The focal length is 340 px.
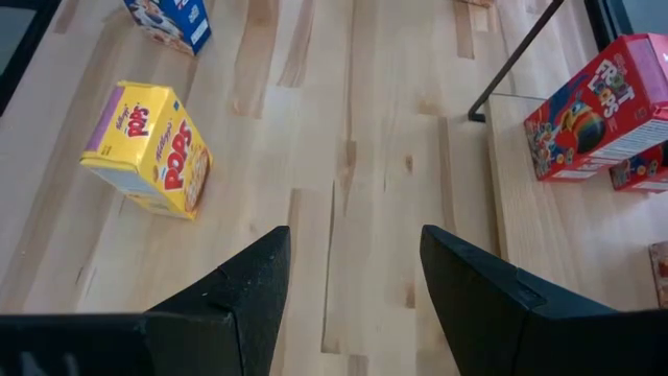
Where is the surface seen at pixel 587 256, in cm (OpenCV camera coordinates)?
(23.5, 6.5, 31.0)

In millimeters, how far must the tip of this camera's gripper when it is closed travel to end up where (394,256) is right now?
243

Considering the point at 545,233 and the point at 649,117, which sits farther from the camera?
the point at 545,233

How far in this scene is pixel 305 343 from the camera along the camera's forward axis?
0.306 meters

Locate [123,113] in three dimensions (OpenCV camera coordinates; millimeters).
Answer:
(-148, -51, 237)

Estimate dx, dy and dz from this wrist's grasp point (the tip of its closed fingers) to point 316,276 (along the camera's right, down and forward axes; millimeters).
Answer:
(-27, 69, 219)

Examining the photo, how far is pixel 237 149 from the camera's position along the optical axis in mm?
370

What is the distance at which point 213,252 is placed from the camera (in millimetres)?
328

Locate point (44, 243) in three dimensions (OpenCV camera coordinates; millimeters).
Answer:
(-274, 55, 317)

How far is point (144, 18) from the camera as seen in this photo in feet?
1.249

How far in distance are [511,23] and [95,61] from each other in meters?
0.549

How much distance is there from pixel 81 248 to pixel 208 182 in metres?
0.130

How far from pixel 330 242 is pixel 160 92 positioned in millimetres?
200

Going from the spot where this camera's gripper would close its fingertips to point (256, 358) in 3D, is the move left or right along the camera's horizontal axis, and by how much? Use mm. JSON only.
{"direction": "left", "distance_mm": 27}

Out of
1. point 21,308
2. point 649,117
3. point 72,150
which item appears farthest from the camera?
point 72,150

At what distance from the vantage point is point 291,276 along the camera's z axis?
32.6 cm

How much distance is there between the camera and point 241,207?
0.347 m

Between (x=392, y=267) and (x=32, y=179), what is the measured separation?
373 mm

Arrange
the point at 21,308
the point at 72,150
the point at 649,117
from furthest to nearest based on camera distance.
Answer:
the point at 72,150 > the point at 21,308 > the point at 649,117

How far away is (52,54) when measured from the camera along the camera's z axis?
39.6cm

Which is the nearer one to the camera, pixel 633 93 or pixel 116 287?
pixel 633 93

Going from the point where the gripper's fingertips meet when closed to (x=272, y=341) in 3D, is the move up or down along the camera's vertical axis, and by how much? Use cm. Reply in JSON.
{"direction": "down", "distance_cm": 2.0}

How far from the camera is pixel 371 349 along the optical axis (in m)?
0.308

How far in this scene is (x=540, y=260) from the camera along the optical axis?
306 millimetres

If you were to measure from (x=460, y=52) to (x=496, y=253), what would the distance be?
26.7 cm

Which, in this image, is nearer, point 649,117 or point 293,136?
point 649,117

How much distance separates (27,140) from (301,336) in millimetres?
349
